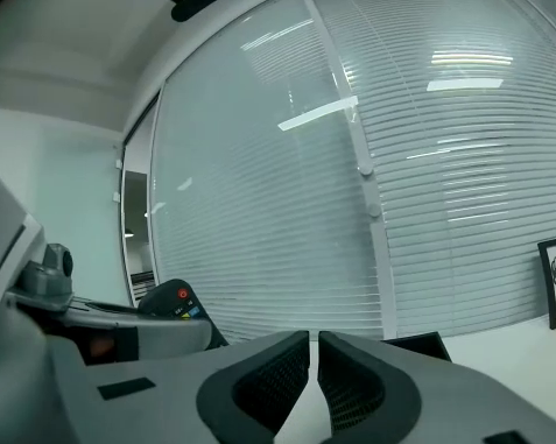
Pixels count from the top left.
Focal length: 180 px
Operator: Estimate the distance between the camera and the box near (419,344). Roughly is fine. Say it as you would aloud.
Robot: Fifteen centimetres.
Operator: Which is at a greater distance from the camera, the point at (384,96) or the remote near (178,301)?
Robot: The point at (384,96).
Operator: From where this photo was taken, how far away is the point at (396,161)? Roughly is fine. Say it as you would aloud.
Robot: Thirty-six centimetres.
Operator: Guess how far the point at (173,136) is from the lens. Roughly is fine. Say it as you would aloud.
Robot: Ninety-five centimetres.
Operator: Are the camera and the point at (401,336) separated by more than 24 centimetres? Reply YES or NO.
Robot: YES.
